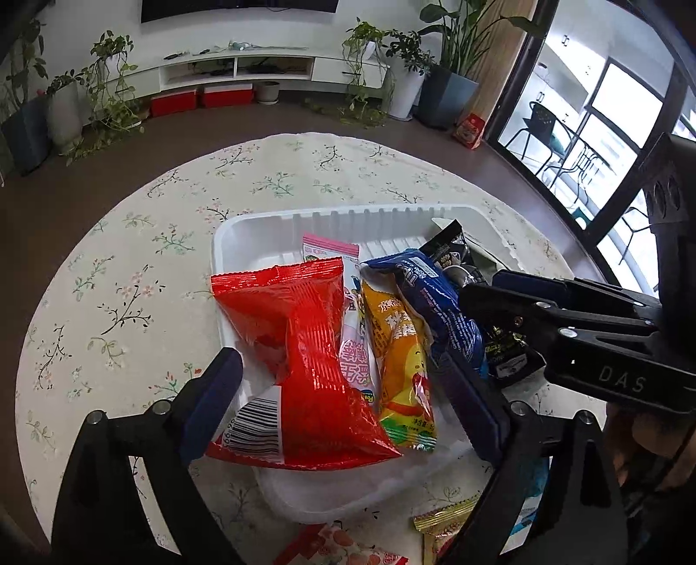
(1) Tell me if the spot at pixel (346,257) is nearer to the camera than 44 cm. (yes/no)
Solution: yes
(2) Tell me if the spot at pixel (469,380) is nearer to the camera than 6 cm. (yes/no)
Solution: no
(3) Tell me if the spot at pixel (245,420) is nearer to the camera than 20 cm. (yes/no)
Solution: yes
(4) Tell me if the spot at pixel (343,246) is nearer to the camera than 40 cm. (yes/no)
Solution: yes
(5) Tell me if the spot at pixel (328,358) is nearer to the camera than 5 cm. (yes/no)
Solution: no
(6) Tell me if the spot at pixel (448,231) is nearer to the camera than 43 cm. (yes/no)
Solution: yes
